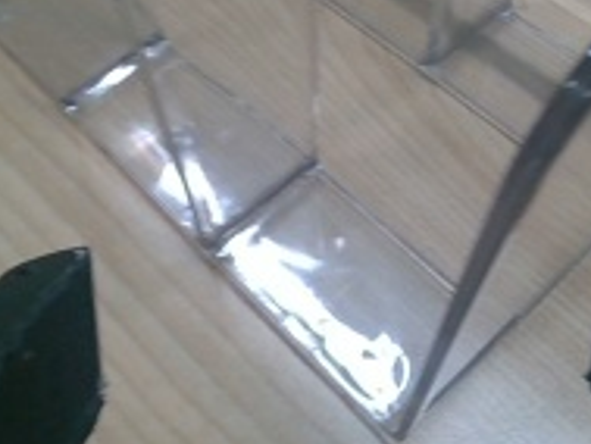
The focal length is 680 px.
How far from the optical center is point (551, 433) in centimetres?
18.0

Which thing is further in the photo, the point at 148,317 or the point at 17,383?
the point at 148,317

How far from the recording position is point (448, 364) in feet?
0.625

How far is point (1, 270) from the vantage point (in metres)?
0.212

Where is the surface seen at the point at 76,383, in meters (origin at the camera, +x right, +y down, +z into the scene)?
(-0.028, 0.020, 0.085)

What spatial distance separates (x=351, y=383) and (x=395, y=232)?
0.162 feet

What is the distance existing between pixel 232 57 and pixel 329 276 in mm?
94

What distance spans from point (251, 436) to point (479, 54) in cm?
15.3

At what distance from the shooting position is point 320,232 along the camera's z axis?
21.2 centimetres

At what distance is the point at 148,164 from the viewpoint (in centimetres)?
22.9

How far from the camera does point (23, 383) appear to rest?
0.071 metres

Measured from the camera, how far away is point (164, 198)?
0.222 meters

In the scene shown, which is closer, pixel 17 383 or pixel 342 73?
pixel 17 383

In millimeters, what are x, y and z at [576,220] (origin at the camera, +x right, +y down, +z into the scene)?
(86, 0, 210)

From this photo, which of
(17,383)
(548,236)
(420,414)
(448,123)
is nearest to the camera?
(17,383)

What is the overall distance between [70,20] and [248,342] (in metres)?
0.150

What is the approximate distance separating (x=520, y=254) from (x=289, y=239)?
7.0 centimetres

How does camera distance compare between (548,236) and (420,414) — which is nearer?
(420,414)

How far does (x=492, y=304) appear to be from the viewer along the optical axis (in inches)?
7.80

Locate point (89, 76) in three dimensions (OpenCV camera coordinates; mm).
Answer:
(-75, -53, 249)

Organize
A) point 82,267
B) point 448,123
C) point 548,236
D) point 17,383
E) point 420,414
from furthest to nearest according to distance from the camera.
1. point 448,123
2. point 548,236
3. point 420,414
4. point 82,267
5. point 17,383

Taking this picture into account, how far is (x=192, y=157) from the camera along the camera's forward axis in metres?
0.229

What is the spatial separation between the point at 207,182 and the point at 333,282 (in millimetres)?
54
